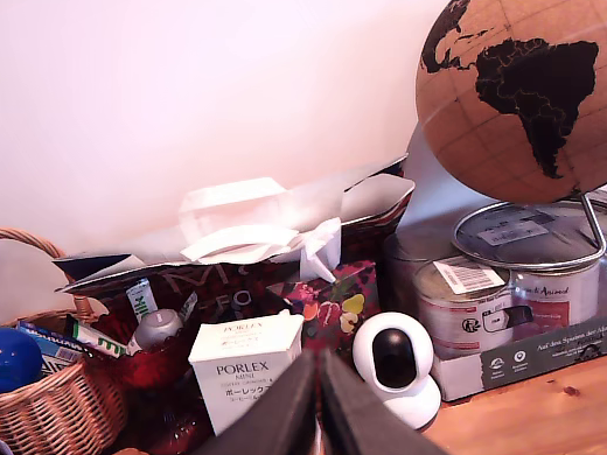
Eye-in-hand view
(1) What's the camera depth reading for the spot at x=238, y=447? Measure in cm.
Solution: 8.4
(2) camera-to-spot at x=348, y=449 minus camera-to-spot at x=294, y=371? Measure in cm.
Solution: -2.8
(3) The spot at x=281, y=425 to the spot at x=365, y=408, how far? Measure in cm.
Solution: 1.6
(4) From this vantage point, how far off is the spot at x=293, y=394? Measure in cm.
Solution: 10.4
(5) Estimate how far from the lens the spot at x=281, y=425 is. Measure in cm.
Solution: 9.1
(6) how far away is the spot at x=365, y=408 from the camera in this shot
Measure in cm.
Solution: 9.7
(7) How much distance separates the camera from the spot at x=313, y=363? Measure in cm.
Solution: 12.1
